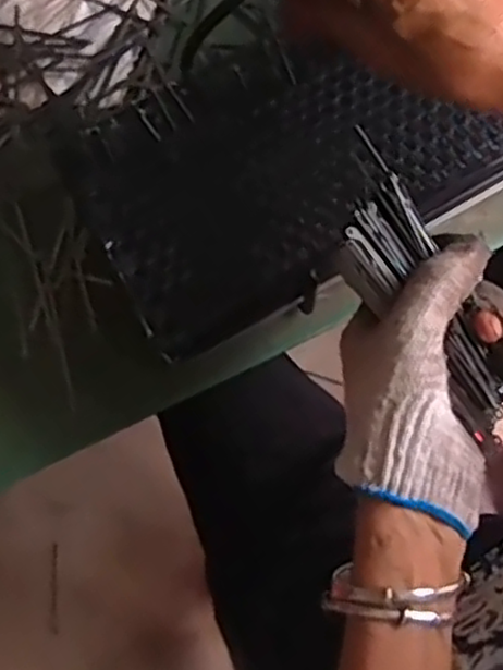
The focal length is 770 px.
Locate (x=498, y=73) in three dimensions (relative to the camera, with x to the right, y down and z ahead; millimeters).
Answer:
(105, -112, 310)

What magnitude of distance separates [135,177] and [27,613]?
2.516 ft

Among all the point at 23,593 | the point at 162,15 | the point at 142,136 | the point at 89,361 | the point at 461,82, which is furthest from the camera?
the point at 23,593

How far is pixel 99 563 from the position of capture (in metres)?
1.065

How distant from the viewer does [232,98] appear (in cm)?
44.4

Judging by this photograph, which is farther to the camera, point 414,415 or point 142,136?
point 142,136

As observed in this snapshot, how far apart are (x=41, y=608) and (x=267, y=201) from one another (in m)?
0.777

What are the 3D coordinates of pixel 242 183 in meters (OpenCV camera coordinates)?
(-0.005, -0.089, 0.443)

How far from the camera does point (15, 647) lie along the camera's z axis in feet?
3.338

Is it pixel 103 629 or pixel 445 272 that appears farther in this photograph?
pixel 103 629

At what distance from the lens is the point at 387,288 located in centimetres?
35.6

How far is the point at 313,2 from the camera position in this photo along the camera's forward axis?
0.349 m

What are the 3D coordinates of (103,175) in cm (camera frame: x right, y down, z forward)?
(-8.2, -9.0, 43.2)

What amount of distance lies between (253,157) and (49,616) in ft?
2.591

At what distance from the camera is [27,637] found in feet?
3.361

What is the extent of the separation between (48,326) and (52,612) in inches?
25.76

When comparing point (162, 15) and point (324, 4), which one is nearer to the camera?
point (324, 4)

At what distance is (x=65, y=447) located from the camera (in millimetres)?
484

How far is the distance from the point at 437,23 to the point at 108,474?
873 mm

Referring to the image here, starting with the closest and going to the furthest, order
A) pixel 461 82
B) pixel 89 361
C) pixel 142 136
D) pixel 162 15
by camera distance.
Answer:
pixel 461 82 → pixel 142 136 → pixel 89 361 → pixel 162 15

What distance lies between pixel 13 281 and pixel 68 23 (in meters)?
0.199

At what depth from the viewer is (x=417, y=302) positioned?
1.107 ft

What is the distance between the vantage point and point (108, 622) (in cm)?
105.3
